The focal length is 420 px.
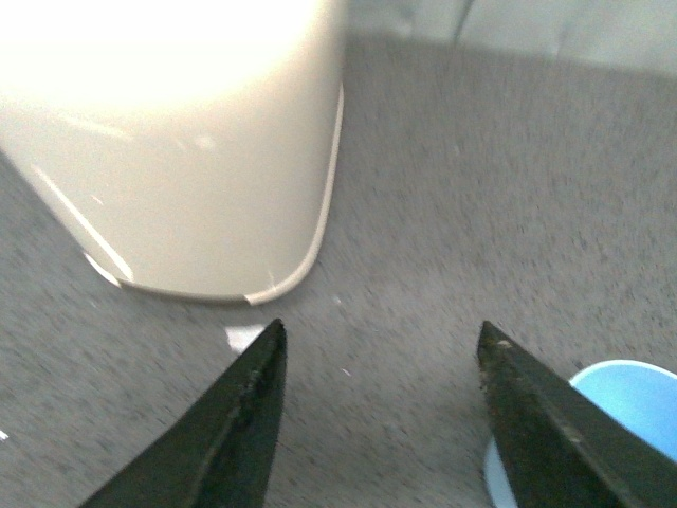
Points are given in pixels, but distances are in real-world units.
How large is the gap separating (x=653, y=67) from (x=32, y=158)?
1.609 feet

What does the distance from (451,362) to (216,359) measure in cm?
14.1

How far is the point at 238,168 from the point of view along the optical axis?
147mm

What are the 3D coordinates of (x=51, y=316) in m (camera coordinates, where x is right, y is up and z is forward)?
(-0.169, -0.034, 0.247)

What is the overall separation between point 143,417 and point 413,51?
0.414m

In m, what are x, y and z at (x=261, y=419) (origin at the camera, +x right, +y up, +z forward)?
(-0.015, -0.031, 0.082)

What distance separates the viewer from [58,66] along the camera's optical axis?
12.4 centimetres

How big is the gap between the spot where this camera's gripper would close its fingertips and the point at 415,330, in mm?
173

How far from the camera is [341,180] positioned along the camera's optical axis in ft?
1.090

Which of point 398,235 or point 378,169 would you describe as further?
point 378,169

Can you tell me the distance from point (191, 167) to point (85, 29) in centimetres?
5.0

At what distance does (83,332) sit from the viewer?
244 mm

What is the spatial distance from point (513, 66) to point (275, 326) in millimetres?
439

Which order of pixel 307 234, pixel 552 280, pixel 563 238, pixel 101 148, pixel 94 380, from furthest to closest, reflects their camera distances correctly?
pixel 563 238 > pixel 552 280 > pixel 94 380 > pixel 307 234 > pixel 101 148

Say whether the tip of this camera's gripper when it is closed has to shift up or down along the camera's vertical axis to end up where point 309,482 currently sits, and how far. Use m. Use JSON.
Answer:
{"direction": "down", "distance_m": 0.093}

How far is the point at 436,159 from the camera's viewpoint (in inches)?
14.10

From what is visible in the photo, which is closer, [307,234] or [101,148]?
[101,148]

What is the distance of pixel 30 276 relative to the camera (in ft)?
0.852

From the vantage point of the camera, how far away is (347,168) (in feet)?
1.114

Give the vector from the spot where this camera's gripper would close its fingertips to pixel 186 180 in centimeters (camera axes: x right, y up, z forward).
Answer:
(-6.3, 5.0, 4.8)

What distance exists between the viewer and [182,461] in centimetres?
6.1

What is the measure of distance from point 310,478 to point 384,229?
17.2 cm

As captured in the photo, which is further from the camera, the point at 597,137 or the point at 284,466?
the point at 597,137

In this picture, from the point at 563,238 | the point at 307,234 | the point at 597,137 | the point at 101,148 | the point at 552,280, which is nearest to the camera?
the point at 101,148

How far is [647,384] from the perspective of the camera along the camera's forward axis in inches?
7.11

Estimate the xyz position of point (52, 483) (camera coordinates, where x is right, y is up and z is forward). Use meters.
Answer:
(-0.138, -0.108, 0.203)

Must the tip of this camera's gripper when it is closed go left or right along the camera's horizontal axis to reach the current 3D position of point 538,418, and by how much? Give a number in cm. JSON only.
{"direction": "right", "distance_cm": 2.7}
